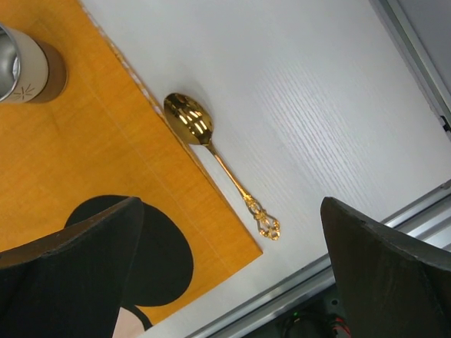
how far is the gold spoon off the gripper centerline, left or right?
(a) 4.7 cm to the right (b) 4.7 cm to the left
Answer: b
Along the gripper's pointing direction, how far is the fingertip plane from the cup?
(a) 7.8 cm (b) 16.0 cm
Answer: b
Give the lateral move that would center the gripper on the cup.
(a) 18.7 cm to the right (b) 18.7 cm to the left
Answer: b
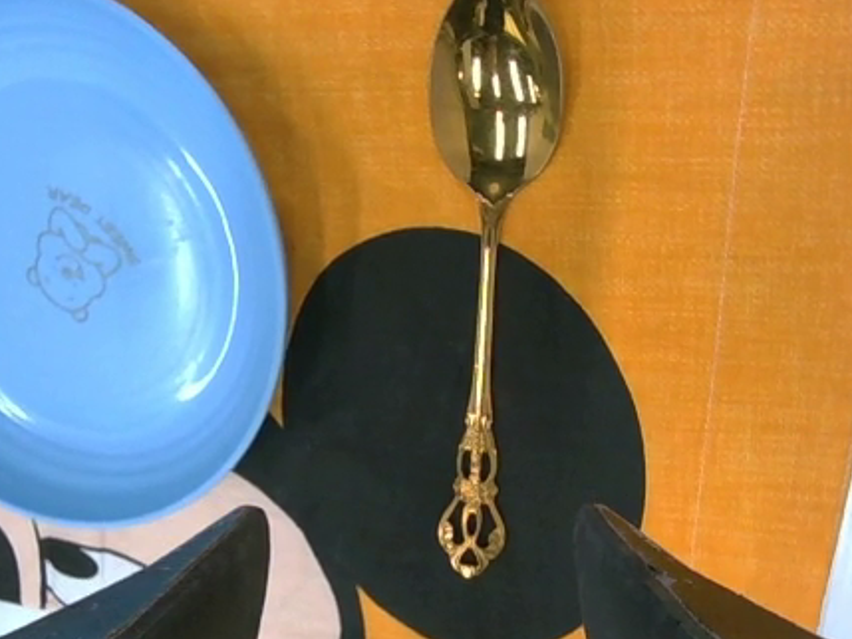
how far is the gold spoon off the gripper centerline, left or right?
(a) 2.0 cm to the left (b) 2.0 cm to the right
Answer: b
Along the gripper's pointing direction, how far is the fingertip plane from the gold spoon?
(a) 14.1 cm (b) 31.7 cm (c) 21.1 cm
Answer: a
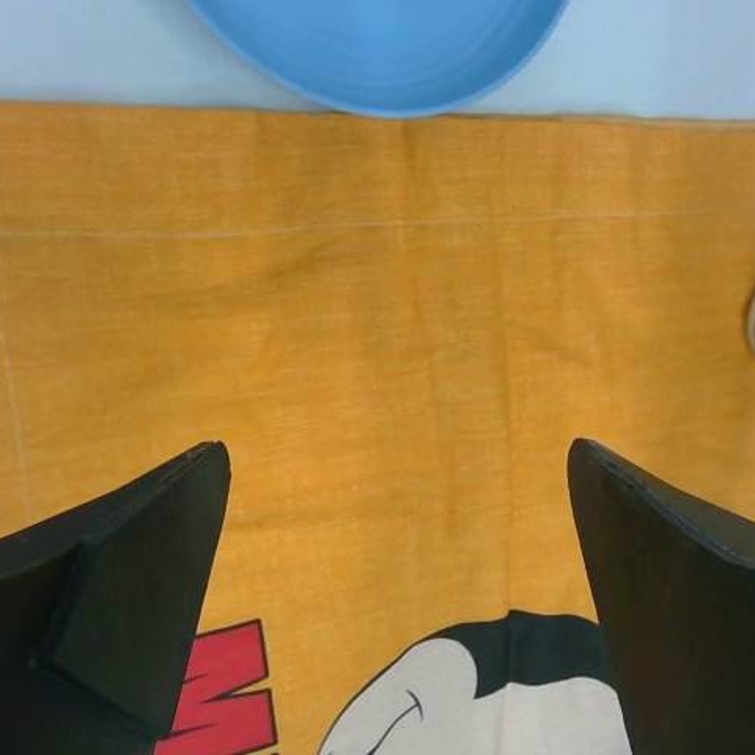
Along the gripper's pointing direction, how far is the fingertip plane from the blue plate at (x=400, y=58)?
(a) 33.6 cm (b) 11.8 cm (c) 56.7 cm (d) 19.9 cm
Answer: d
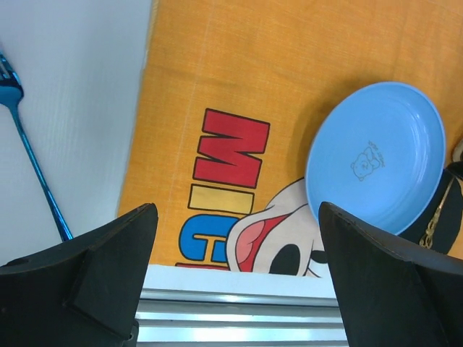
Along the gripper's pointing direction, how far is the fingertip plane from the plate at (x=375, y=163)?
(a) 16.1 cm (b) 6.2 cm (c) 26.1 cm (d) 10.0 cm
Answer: a
